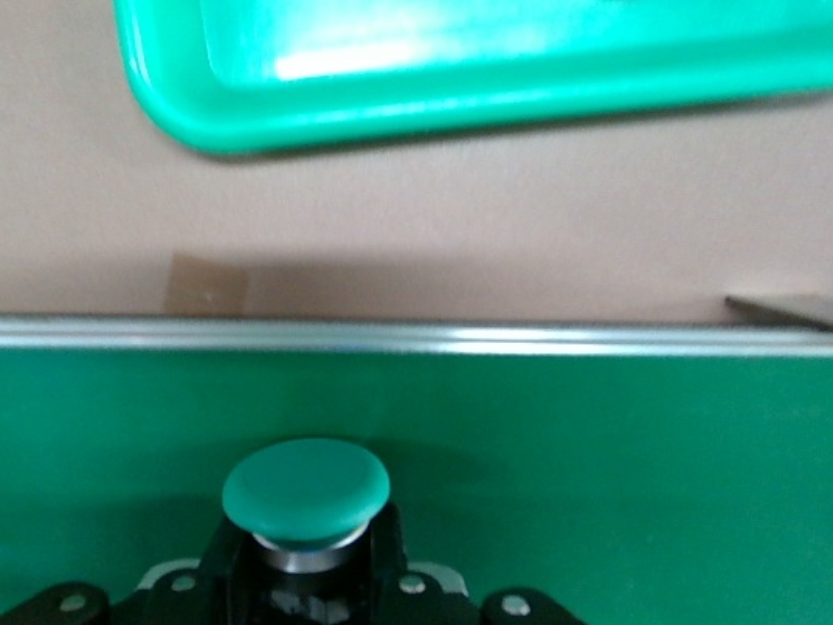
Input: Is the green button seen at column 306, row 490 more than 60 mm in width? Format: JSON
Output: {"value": false}
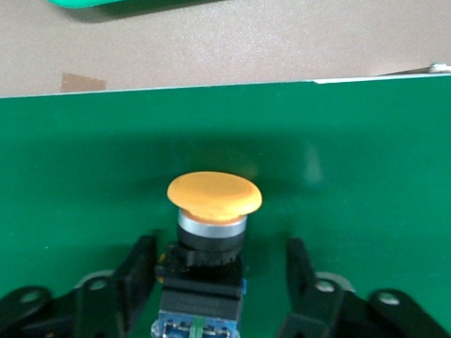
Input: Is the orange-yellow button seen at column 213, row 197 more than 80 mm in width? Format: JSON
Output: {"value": false}
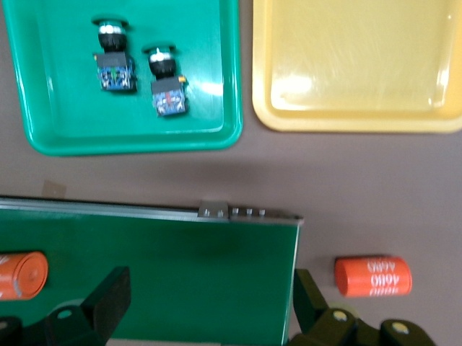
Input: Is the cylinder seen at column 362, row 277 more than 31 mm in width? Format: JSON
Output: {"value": true}
